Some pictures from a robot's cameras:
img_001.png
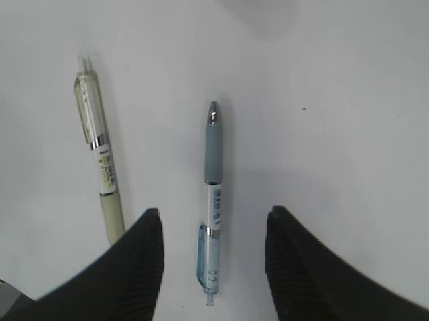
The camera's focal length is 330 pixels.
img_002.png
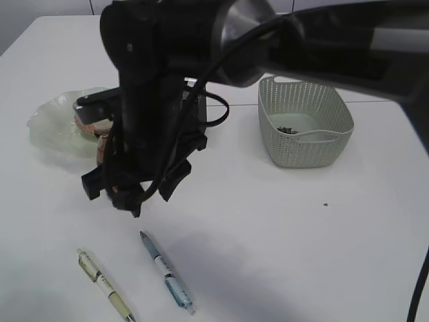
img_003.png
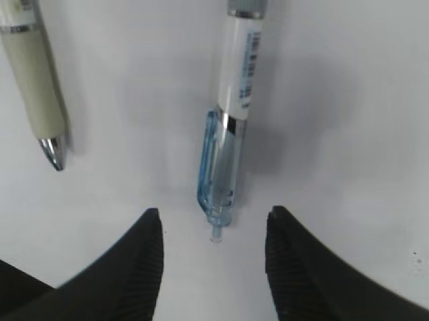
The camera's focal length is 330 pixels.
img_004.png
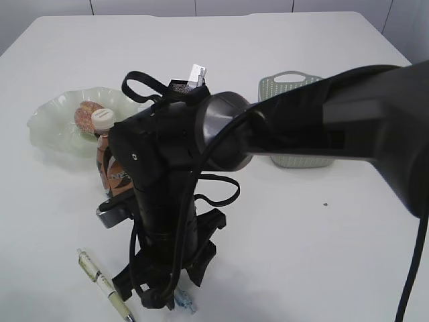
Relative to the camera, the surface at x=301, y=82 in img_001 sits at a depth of 8.5 in.
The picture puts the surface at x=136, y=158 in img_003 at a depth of 5.5 in.
